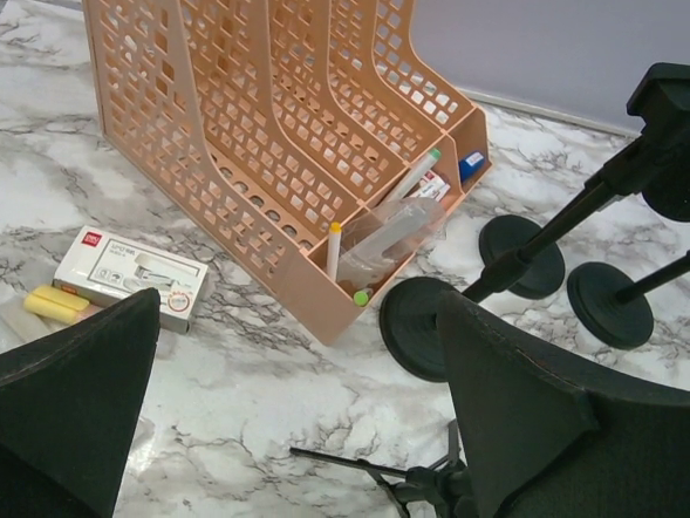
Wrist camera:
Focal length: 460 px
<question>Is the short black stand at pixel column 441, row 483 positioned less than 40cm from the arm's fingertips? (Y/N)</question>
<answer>Y</answer>
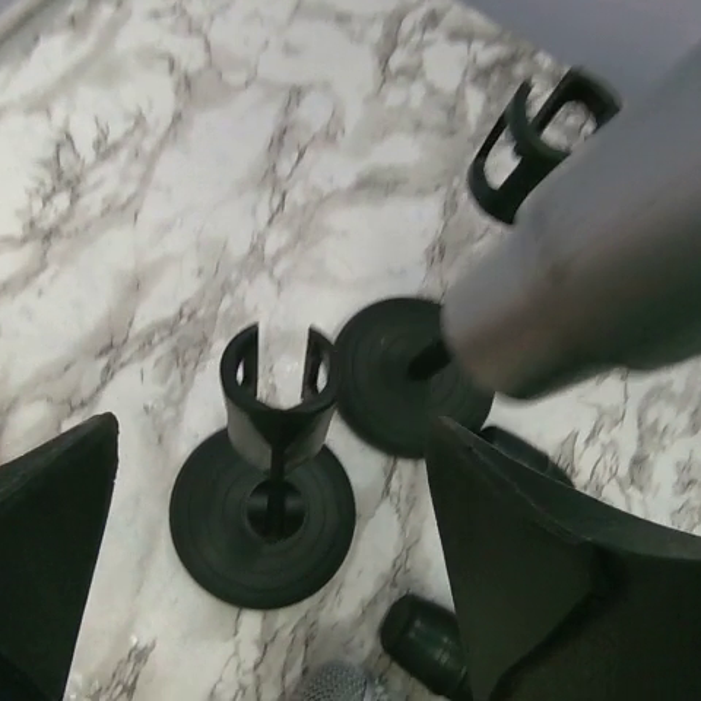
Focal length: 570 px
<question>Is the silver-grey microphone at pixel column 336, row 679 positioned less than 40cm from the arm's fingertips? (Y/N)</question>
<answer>Y</answer>
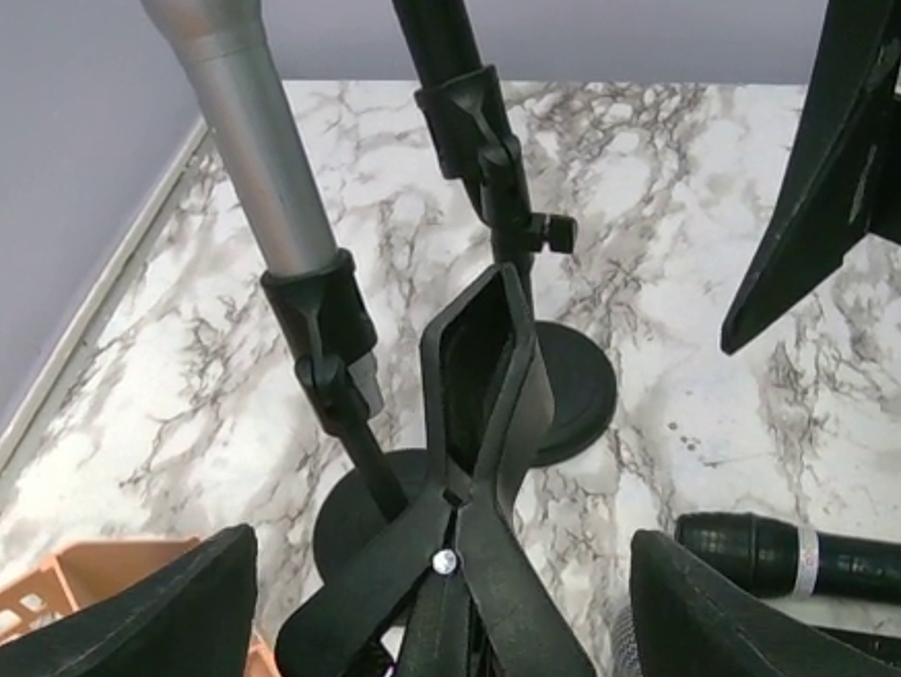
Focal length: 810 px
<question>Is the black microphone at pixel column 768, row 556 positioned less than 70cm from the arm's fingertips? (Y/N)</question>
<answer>Y</answer>
